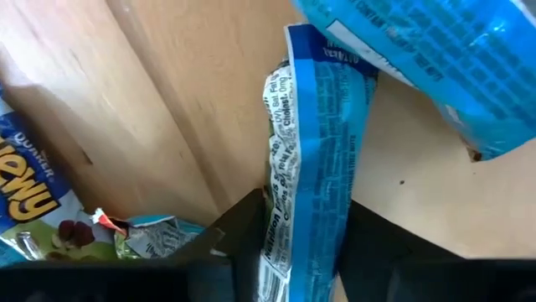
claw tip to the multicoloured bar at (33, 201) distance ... 0.089 m
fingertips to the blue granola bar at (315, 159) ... right by 0.001 m, then up by 0.030 m, then back by 0.032 m
